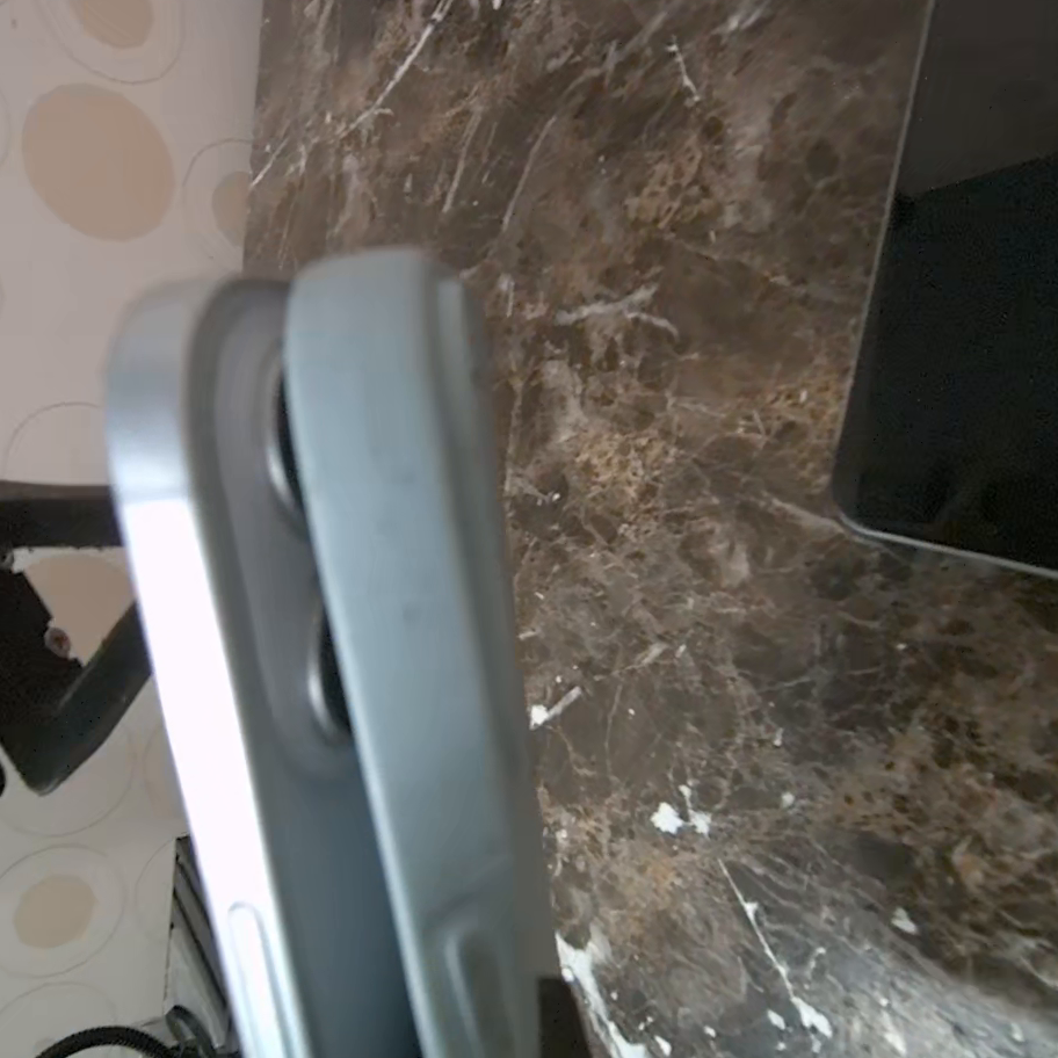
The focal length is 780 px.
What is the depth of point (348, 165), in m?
0.437
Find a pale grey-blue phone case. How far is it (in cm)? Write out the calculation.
Pixel: (424, 636)
Endpoints: (357, 750), (528, 729)
Apparent span = √((528 - 357)² + (750 - 729)²) = 172 px
Actual span ≈ 1.3 cm
Distance = focal length × actual span / apparent span = 780 × 1.3 / 172 = 5.9 cm
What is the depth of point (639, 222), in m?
0.238
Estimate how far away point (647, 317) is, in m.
0.233
